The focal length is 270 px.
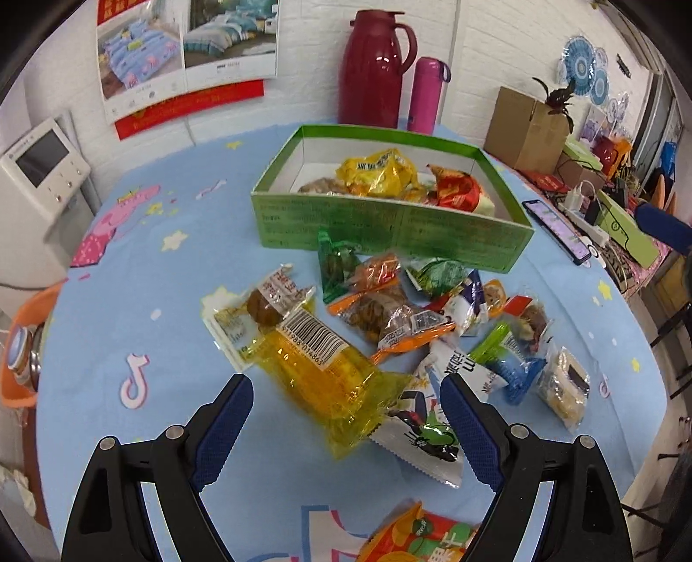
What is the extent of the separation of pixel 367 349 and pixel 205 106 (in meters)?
0.603

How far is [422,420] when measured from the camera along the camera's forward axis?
14.8 cm

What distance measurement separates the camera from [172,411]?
6.50 inches

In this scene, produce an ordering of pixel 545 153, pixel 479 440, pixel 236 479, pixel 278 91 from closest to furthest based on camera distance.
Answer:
pixel 479 440 < pixel 236 479 < pixel 278 91 < pixel 545 153

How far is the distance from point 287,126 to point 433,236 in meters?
0.503

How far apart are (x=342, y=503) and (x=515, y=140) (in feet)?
3.030

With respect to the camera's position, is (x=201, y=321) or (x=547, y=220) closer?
(x=201, y=321)

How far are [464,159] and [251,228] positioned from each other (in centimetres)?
33.6

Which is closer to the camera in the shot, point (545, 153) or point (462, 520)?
point (462, 520)

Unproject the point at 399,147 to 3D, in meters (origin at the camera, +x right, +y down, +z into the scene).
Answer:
(0.082, -0.208, 0.372)

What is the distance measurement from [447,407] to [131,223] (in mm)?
476

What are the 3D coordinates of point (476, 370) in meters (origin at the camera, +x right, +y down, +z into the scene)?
(0.093, 0.062, 0.167)

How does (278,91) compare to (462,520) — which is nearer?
(462,520)

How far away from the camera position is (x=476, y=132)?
708 millimetres

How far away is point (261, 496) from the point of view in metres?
0.133

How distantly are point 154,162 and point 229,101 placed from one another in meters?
0.231

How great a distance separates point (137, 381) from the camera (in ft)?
0.577

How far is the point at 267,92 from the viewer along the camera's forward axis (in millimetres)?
483

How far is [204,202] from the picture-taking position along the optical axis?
1.127 feet

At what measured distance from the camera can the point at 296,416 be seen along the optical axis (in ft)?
0.571

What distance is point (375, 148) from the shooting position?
38.0 cm

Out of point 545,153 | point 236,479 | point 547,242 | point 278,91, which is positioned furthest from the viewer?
point 545,153

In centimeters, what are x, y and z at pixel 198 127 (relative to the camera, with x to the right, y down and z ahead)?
(-34.1, -36.8, 48.1)
